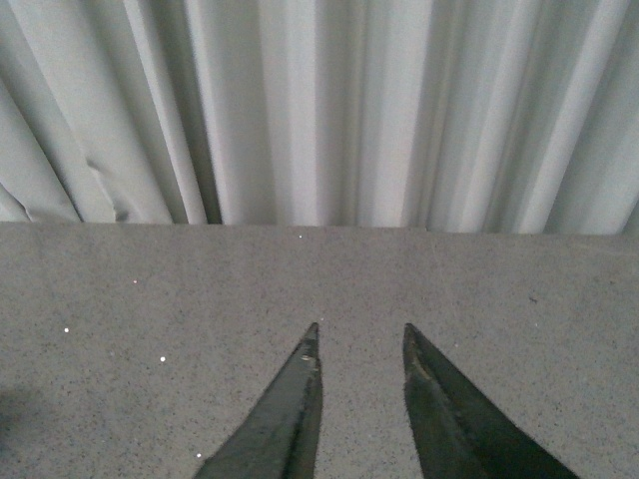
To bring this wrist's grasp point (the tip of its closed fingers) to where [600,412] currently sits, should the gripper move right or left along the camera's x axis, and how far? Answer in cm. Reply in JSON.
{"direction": "right", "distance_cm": 25.4}

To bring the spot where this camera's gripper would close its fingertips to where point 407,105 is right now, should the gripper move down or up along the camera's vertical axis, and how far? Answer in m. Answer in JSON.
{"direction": "up", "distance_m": 0.212}

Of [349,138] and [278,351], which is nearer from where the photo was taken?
[278,351]

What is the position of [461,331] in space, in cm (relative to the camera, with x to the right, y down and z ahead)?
(16.0, 9.9, 44.8)

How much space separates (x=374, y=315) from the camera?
0.469 metres

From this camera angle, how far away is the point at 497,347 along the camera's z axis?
1.407ft

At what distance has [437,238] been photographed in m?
0.609

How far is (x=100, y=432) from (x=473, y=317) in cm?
40.3

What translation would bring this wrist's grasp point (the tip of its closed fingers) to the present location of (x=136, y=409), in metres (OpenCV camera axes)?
(-0.182, 0.134, 0.272)

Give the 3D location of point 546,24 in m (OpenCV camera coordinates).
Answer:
(0.285, -0.276, 0.494)

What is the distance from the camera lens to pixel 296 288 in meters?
0.511

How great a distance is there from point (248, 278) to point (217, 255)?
7.4 centimetres

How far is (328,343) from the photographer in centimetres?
43.5

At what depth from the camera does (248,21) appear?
19.89 inches

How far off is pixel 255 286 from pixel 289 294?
0.048 metres

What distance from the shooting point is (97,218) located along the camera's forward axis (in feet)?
2.178

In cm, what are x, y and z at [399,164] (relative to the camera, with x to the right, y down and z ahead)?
(11.8, -11.8, 58.6)

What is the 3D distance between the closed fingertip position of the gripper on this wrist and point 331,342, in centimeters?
34.7

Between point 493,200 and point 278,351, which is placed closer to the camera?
point 278,351

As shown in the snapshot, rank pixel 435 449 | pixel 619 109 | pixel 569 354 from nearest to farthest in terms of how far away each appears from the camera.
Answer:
pixel 435 449 → pixel 569 354 → pixel 619 109

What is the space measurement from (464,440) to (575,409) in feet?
1.287

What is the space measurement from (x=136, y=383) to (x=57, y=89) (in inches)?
15.50

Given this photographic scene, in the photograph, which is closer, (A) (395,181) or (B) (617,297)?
(B) (617,297)

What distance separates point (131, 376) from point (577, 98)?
2.085 ft

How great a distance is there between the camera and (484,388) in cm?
38.8

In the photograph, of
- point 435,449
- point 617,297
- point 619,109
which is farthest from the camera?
point 619,109

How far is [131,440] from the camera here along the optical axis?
13.70 inches
